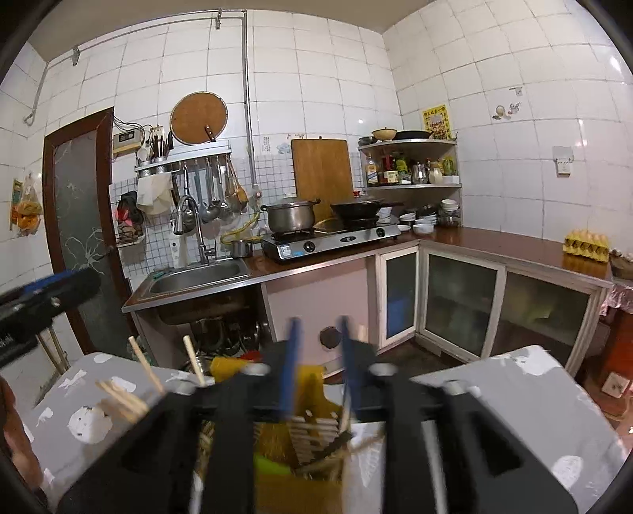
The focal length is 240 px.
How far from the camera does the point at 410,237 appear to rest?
4.499 feet

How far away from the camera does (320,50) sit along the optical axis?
140.7cm

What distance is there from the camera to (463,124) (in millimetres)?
1322

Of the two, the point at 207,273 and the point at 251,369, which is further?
the point at 207,273

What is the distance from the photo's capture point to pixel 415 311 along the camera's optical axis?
1429 millimetres

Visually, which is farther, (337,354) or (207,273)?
(337,354)

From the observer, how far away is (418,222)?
64.02 inches

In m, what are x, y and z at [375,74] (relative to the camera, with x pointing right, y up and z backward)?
(0.514, 1.630, -1.647)

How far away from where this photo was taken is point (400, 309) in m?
1.371

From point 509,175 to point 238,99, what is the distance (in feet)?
5.960

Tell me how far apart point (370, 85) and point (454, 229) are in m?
1.368

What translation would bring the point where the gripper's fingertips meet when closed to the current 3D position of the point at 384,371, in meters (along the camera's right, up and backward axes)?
(0.023, -0.004, 0.050)

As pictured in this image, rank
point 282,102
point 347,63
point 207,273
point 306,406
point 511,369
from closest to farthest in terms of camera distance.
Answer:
1. point 306,406
2. point 511,369
3. point 207,273
4. point 282,102
5. point 347,63

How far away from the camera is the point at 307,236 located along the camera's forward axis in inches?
47.32

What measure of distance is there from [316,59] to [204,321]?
2053mm

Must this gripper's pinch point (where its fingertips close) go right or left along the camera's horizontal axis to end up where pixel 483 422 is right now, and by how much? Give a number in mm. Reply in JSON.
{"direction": "right", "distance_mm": 49}

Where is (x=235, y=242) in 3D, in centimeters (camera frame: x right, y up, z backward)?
(-47.4, 10.1, -136.0)

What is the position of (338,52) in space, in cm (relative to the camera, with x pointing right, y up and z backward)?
(17.9, 171.1, -147.1)

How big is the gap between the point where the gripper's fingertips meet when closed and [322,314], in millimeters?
1088

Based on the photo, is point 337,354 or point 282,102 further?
point 282,102

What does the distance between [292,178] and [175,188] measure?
2.465ft

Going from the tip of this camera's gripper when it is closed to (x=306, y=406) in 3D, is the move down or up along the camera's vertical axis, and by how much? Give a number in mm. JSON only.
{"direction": "down", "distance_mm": 89}

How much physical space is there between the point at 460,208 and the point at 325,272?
3.917 ft

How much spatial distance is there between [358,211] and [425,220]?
677 mm

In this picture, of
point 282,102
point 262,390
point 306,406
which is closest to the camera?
point 262,390

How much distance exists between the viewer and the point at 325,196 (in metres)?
1.623

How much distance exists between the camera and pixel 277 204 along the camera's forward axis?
3.844ft
